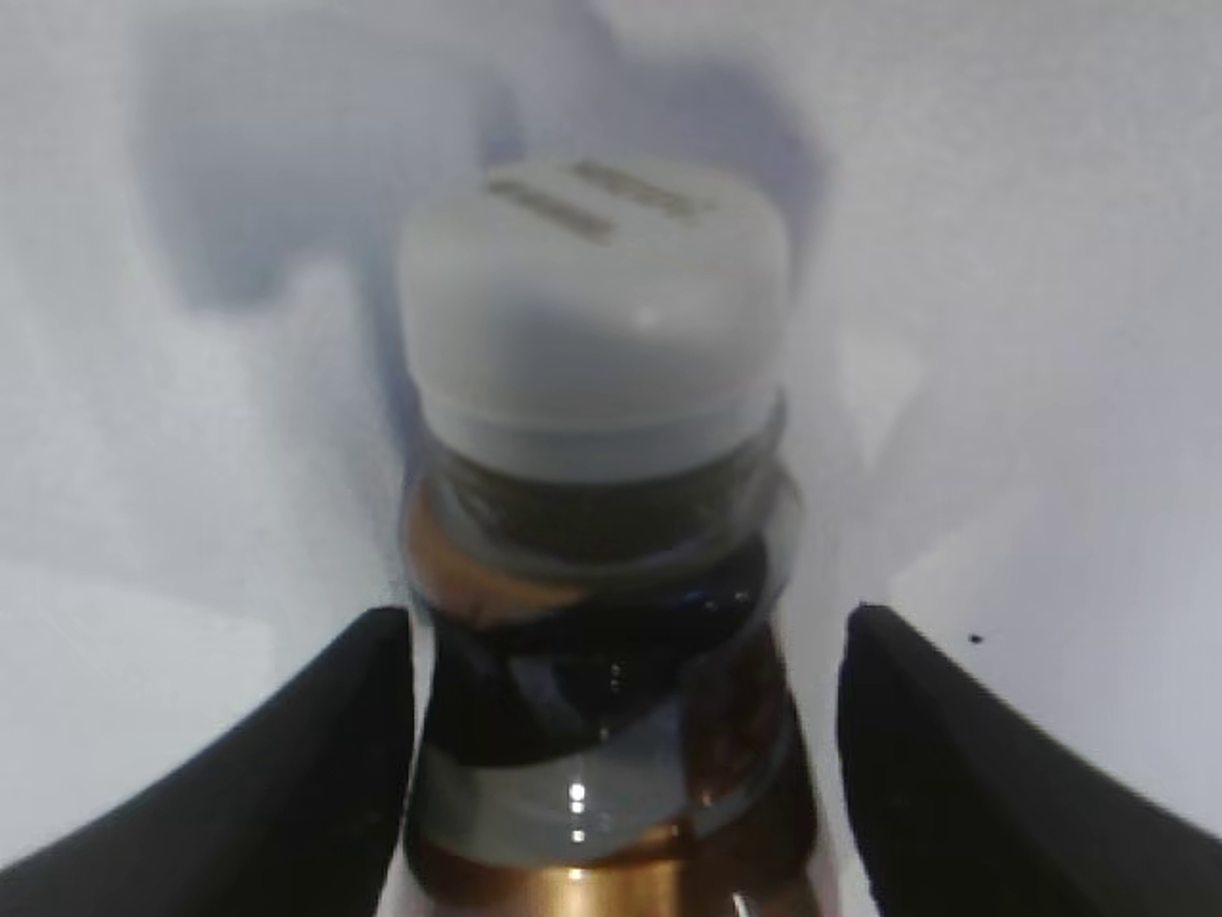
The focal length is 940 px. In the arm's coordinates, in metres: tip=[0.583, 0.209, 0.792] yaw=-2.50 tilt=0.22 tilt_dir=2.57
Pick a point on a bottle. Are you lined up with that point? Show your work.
Bottle: pixel (604, 514)
Where the gripper would land: (628, 675)
Gap right in the image ~ -0.005 m
Gap up in the image ~ 0.045 m
Image right, in the arm's axes = (cos(yaw), sin(yaw)) = (cos(-2.50), sin(-2.50)) = (-0.801, -0.598)
Image up, in the arm's axes = (-sin(yaw), cos(yaw)) = (0.598, -0.801)
Move = gap right * image right + gap up * image up = -0.005 * (-0.801, -0.598) + 0.045 * (0.598, -0.801) = (0.031, -0.033) m
Goal = tip + move = (0.583, 0.209) + (0.031, -0.033) = (0.614, 0.176) m
Distance to move = sqrt(0.031**2 + (-0.033)**2) = 0.045 m
Lined up (within 0.02 m)? 0.045 >= 0.02, so no
